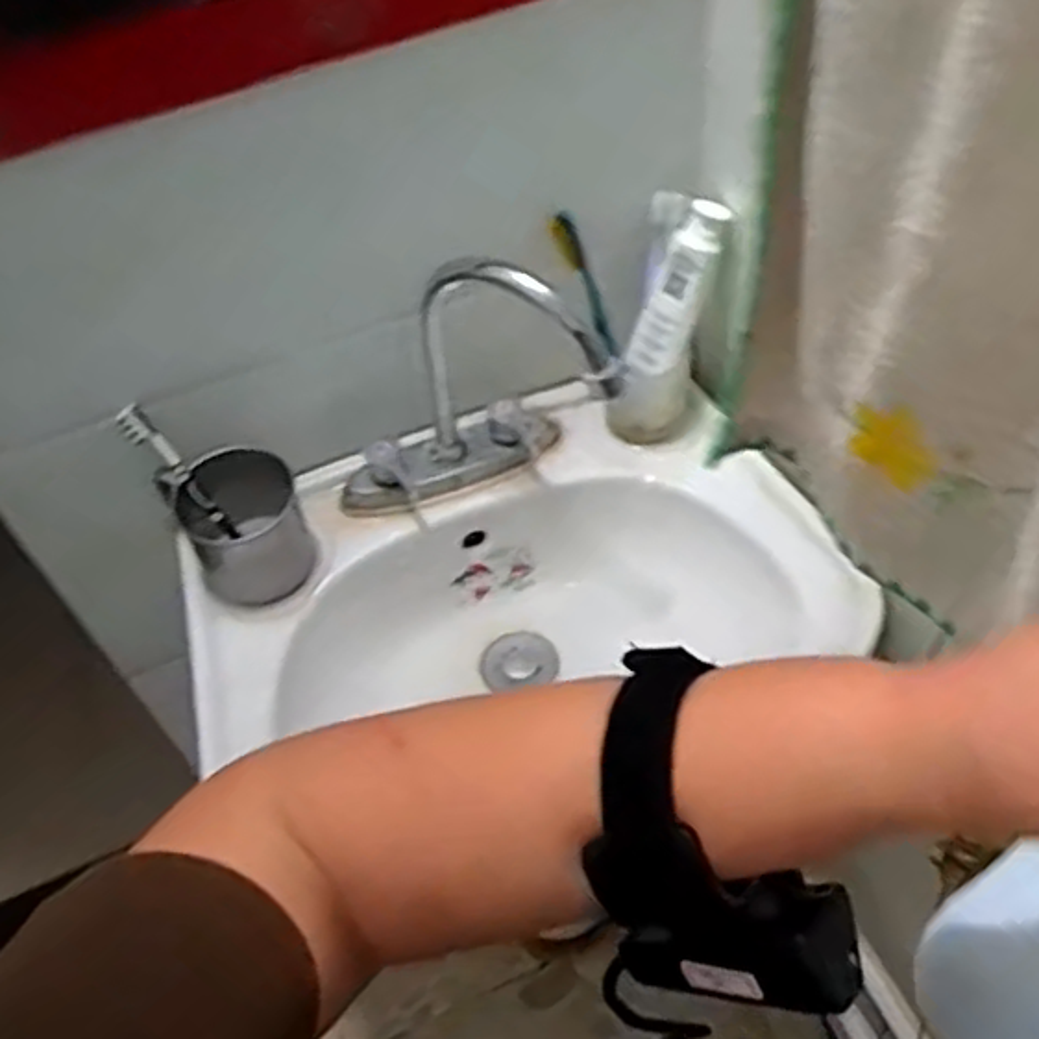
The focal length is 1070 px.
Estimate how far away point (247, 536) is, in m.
0.791
